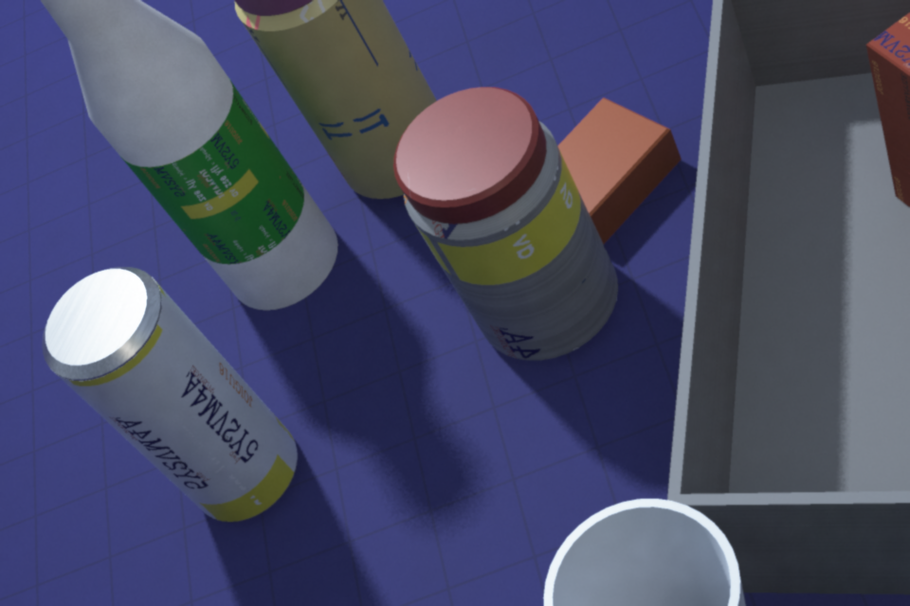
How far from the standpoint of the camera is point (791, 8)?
2.151 ft

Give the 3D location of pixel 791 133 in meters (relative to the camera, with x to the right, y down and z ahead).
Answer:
(0.154, -0.078, 0.678)

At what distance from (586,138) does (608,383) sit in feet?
0.404

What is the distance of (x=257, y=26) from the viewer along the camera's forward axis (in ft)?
2.146

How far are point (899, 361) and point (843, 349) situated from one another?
0.023 m

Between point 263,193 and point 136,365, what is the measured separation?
0.453 feet

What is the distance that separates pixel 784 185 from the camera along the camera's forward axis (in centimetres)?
66.3

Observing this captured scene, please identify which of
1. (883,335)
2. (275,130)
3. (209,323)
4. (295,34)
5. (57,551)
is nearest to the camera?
(883,335)

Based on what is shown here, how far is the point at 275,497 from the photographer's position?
2.164ft

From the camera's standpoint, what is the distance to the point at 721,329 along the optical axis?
1.951ft

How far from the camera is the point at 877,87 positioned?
1.907 ft

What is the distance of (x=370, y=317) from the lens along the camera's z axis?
70.9 centimetres

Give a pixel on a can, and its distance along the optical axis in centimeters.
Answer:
(170, 393), 58.8 centimeters

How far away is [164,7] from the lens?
909 millimetres

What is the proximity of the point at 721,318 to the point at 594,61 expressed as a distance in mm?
207

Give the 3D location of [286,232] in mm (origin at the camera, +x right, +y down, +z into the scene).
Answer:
(-80, -34, 701)

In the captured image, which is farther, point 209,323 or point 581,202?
point 209,323

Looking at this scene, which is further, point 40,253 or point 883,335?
point 40,253
